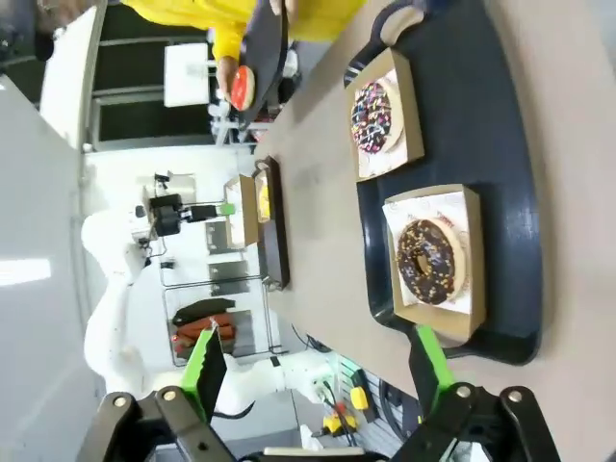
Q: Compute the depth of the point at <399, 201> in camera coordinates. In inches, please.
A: 15.4
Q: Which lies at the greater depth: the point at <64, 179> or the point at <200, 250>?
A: point at <200, 250>
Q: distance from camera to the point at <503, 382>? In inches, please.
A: 11.7
